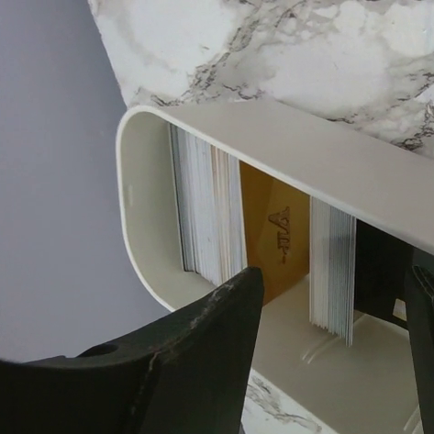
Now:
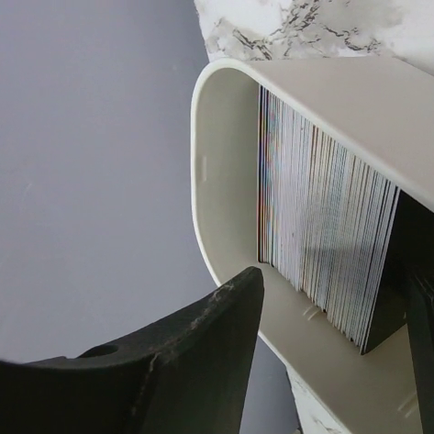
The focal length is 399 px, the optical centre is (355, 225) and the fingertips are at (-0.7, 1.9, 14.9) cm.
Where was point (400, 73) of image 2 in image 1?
[278, 110]
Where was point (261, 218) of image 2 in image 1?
[182, 230]
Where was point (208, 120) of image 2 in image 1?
[131, 155]
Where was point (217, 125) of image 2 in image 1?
[136, 160]
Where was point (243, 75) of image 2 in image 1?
[156, 117]
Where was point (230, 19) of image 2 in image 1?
[147, 87]
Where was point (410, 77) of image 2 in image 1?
[282, 112]
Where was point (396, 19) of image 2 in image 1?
[271, 74]
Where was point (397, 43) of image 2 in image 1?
[275, 91]
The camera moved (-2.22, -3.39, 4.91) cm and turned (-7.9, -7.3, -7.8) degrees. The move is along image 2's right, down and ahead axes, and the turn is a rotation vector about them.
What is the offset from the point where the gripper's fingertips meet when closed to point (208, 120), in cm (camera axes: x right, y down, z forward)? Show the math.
Same point in image 1: (131, 155)
Lens distortion: small
With the camera's turn undone = (131, 155) rotated by (7.9, 7.3, 7.8) degrees = (201, 76)
Parallax in y = 76 - 120 = -44 px
Pixels from centre = 76 - 225 = -149 px
Depth = (focal length × move down - pixels from centre × move ahead) / parallax = (399 × (-3.39) - (-149) × 4.91) / (-44) = (-1352.61 - (-731.59)) / (-44) = -621.02 / (-44) = 14.1 cm
Right of the camera = (x - centre x) × depth / focal length = (208 - 355) × 14.1 / 399 = -5.2 cm
Down from the camera = (y - centre y) × depth / focal length = (120 - 225) × 14.1 / 399 = -3.7 cm
Offset = (right, down, depth) - fingertips = (-5.2, -3.7, 14.1) - (-0.7, 1.9, 14.9) = (-4.5, -5.6, -0.8) cm
Between the fingers? no
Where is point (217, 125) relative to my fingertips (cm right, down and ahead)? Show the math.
Same point in image 1: (136, 160)
Lens distortion: small
With the camera's turn undone = (136, 160) rotated by (7.9, 7.3, 7.8) degrees = (206, 82)
Parallax in y = 82 - 125 = -43 px
Pixels from centre = 82 - 225 = -143 px
Depth = (focal length × move down - pixels from centre × move ahead) / parallax = (399 × (-3.39) - (-143) × 4.91) / (-43) = (-1352.61 - (-702.13)) / (-43) = -650.48 / (-43) = 15.1 cm
Right of the camera = (x - centre x) × depth / focal length = (217 - 355) × 15.1 / 399 = -5.2 cm
Down from the camera = (y - centre y) × depth / focal length = (125 - 225) × 15.1 / 399 = -3.8 cm
Offset = (right, down, depth) - fingertips = (-5.2, -3.8, 15.1) - (-0.7, 1.9, 14.9) = (-4.5, -5.7, 0.2) cm
Between the fingers? no
